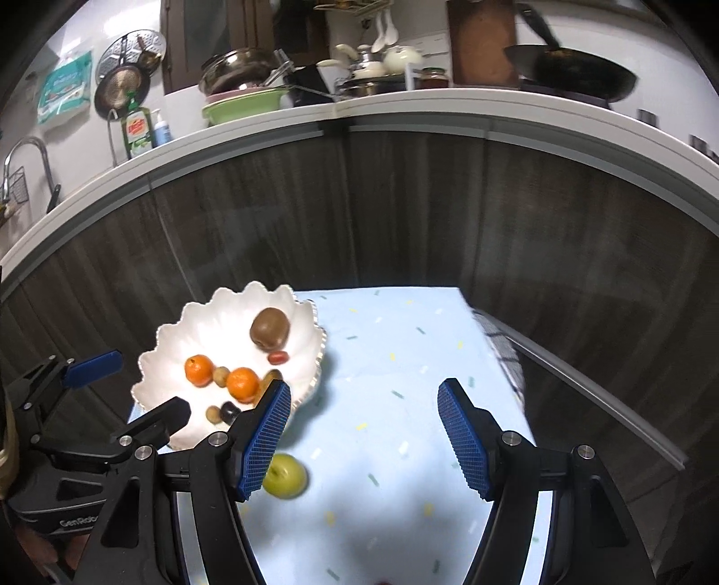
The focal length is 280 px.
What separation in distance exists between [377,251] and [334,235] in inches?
4.91

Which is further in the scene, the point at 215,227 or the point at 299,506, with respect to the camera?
the point at 215,227

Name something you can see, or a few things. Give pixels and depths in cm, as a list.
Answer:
- bowl [180, 333]: 37.3 cm
- apple [286, 482]: 21.7 cm

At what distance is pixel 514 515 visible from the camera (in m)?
0.046

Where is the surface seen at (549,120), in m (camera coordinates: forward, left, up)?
(0.213, -0.221, 0.224)

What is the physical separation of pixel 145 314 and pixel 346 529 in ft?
1.874

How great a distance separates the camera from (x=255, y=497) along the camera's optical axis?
232 millimetres

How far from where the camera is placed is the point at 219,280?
1.849 feet

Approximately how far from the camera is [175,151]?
1.170ft

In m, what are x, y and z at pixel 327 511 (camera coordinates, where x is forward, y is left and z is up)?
(0.221, 0.036, -0.200)

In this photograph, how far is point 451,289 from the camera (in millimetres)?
470

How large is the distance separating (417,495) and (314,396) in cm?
17.5

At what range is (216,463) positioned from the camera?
0.209ft

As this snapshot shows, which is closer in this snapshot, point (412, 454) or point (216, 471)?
point (216, 471)

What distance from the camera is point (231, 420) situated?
0.285m

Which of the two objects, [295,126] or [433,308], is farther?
[295,126]

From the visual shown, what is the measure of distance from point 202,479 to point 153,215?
1.813 feet

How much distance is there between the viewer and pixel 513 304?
16.63 inches
